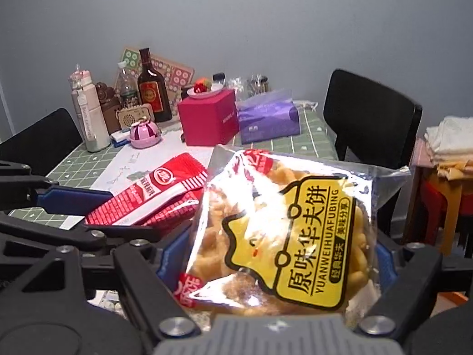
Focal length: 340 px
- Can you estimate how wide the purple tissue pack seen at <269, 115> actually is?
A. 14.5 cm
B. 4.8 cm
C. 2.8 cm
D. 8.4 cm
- A. 14.5 cm
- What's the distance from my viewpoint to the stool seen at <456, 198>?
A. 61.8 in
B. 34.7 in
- B. 34.7 in
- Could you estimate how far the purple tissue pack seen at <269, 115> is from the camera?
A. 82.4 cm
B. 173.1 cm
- A. 82.4 cm
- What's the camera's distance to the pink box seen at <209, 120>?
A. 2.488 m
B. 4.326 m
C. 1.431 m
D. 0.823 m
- D. 0.823 m
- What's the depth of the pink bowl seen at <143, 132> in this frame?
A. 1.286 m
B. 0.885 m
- B. 0.885 m
